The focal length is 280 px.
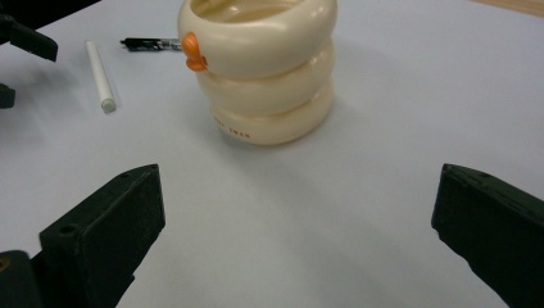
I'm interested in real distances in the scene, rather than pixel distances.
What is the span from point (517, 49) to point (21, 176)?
1.487ft

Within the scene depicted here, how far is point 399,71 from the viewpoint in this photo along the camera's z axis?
9.95 inches

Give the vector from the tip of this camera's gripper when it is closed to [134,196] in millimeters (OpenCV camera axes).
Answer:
(-45, 5, -38)

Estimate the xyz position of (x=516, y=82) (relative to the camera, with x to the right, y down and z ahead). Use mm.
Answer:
(200, -58, 226)

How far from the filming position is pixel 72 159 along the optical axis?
24.5 centimetres

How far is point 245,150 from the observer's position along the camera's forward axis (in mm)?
224

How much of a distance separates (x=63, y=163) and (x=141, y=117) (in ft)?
0.251

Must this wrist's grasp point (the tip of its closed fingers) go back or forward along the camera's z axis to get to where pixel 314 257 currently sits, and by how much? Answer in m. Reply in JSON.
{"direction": "forward", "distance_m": 0.055}

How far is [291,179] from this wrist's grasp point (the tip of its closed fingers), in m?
0.091

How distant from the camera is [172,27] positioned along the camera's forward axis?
35.9 centimetres

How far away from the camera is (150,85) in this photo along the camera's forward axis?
0.294 meters

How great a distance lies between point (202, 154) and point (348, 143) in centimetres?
11.7

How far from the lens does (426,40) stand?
10.73 inches

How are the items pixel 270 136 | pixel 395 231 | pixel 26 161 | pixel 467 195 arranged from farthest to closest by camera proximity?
pixel 26 161 → pixel 270 136 → pixel 395 231 → pixel 467 195

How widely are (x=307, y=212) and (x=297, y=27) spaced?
11.3 centimetres

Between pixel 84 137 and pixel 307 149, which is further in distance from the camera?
pixel 84 137

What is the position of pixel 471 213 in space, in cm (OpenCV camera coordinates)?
(5.4, 1.6, 7.4)

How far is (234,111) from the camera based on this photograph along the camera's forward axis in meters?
0.191

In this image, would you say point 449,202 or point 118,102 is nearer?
point 449,202

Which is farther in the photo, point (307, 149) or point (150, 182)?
point (307, 149)

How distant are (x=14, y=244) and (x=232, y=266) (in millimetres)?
166

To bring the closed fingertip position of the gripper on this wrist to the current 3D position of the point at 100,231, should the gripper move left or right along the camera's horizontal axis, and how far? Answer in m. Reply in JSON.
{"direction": "left", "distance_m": 0.047}

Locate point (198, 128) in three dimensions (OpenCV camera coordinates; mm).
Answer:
(-64, -22, 245)

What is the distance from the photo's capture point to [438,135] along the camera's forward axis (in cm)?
20.7

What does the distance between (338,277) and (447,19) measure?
0.938 feet

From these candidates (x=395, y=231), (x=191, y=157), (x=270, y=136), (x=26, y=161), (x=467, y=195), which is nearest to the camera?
(x=467, y=195)

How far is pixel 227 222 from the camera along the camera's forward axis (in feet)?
0.620
